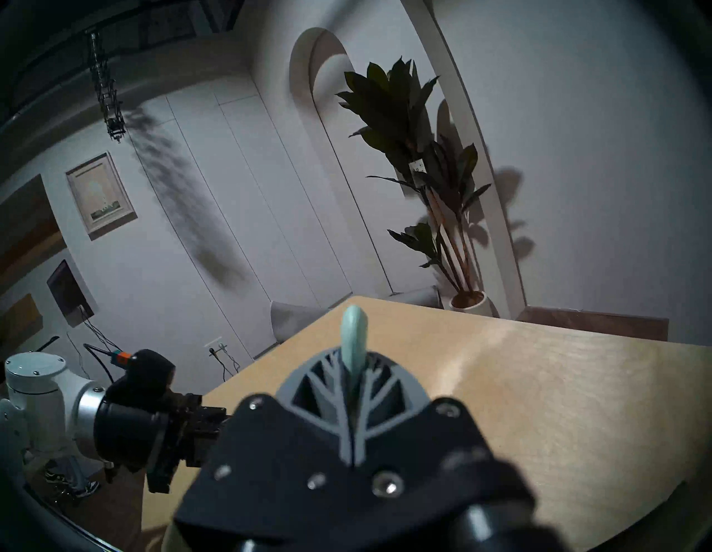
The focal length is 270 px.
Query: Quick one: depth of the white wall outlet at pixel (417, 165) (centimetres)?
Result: 130.1 cm.
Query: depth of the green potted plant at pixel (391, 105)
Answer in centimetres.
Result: 115.2 cm.
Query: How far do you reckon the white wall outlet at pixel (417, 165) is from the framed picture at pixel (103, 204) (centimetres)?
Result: 222.8 cm.
